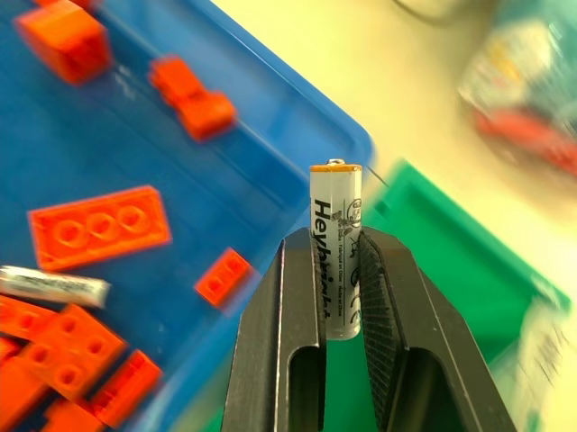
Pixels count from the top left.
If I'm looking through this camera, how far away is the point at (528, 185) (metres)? roughly 0.300 metres
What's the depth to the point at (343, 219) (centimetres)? roughly 8.9 centimetres
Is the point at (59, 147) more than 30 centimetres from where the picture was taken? no
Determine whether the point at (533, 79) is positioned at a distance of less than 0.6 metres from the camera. yes
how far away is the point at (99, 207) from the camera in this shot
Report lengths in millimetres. roughly 190 millimetres
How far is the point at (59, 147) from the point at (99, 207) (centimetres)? roughly 5.0 centimetres
